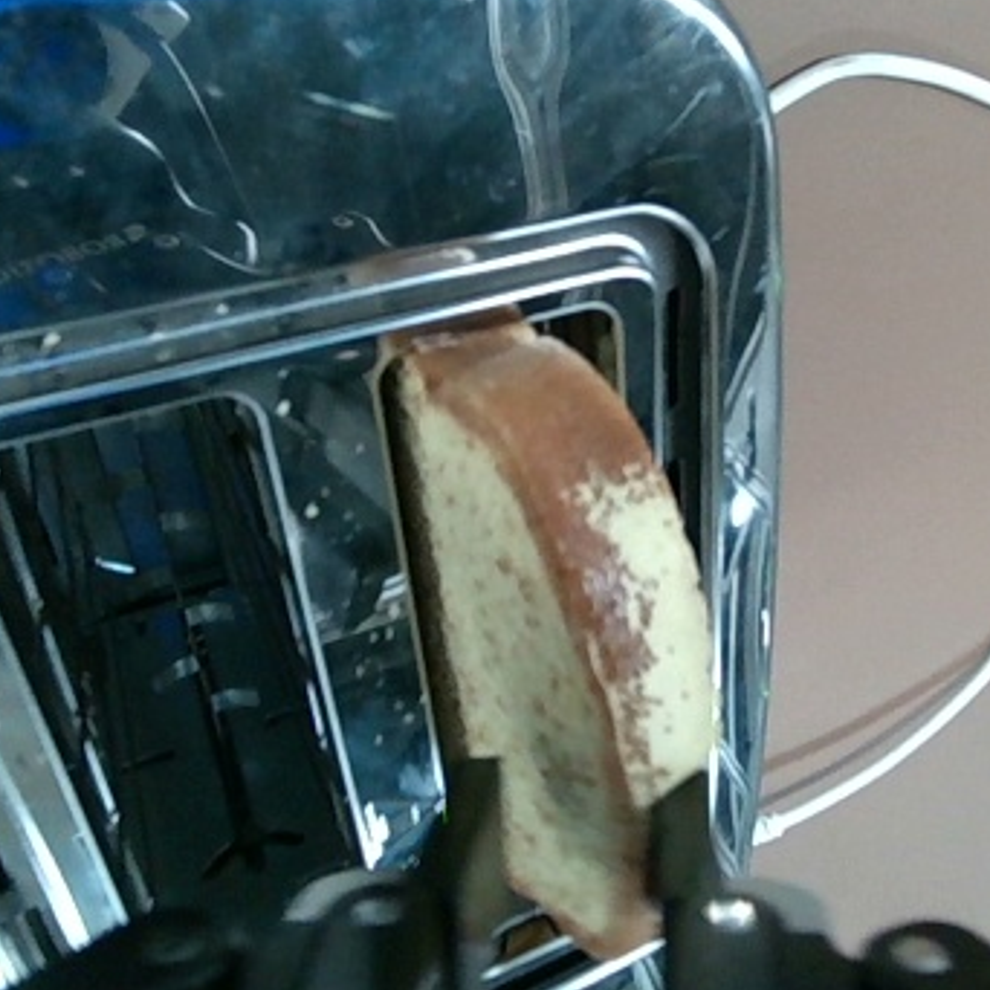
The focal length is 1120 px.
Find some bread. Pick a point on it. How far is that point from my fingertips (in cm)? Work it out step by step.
Where the fingertips would meet: pixel (585, 829), depth ≈ 16.4 cm
Bread: pixel (557, 589), depth ≈ 13.3 cm
Forward = object depth - fingertip depth = 13.3 - 16.4 = -3.1 cm
Right of the fingertips ≈ -0.1 cm
Down from the fingertips ≈ -4.0 cm
Distance = √(forward² + right² + down²) = √((-3.1)² + (-0.1)² + (-4.0)²) = 5.1 cm
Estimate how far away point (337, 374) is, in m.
0.15
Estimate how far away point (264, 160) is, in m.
0.13
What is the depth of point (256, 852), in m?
0.20
